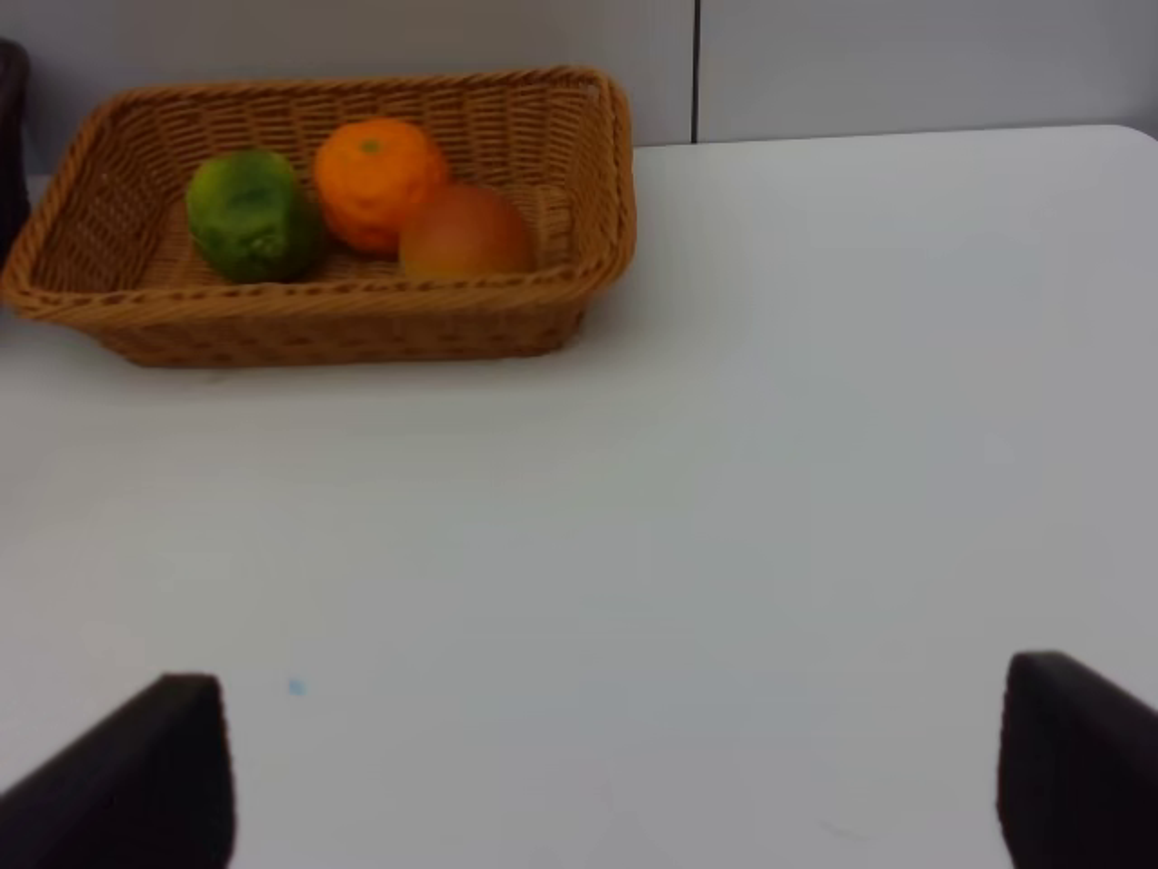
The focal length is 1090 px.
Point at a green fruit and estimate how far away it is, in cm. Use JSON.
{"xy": [256, 225], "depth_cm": 54.0}
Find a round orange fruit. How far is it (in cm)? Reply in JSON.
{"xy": [380, 167], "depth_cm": 55.5}
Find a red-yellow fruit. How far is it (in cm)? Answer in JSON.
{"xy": [464, 234], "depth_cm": 51.9}
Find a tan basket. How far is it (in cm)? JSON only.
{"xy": [105, 263], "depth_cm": 56.9}
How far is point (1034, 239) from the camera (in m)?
0.582
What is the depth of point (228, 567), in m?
0.468
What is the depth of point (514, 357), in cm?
54.6
